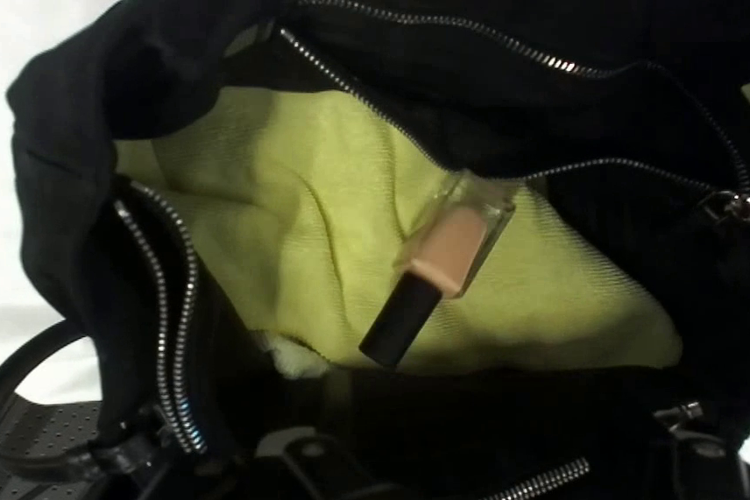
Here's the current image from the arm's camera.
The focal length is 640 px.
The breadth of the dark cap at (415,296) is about 18 mm.
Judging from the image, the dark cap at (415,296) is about 39 mm long.
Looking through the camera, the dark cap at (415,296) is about 260 mm away.
